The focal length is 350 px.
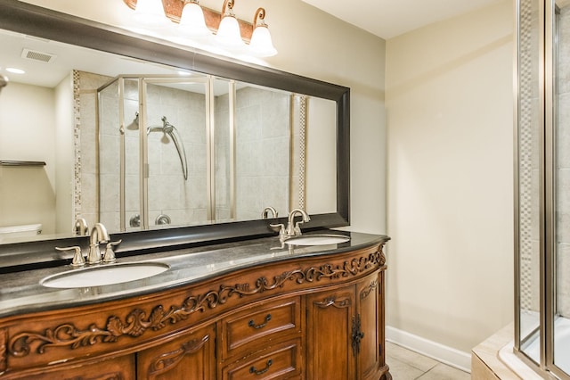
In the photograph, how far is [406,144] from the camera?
274 cm

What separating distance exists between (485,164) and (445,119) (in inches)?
16.7

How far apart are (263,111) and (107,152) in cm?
91

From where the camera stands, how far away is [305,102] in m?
2.31

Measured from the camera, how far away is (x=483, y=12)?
91.7 inches

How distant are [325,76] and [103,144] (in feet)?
4.96

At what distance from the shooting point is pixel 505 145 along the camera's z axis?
2248 millimetres

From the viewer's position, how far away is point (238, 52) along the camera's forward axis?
1972mm

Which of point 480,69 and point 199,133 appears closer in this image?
point 199,133

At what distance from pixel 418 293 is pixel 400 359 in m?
0.49

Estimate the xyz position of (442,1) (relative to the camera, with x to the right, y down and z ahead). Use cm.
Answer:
(101, -121, 227)

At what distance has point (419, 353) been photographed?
262cm

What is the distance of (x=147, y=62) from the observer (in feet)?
5.40

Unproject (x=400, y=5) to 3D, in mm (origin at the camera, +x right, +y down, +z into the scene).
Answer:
(758, -1209, 2324)

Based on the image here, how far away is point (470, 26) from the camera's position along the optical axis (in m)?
2.39

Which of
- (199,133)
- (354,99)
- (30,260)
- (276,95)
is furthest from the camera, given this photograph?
(354,99)

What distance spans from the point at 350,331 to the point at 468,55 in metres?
1.96

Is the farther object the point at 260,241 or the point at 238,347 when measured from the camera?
the point at 260,241

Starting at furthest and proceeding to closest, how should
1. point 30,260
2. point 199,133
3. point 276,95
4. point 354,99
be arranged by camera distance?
point 354,99, point 276,95, point 199,133, point 30,260

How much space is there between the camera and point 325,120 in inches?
95.7

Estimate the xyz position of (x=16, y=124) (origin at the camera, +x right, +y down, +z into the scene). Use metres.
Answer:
(-1.01, -0.25, 1.33)

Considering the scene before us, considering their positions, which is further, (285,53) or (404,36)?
(404,36)

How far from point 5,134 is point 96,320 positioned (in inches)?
32.4
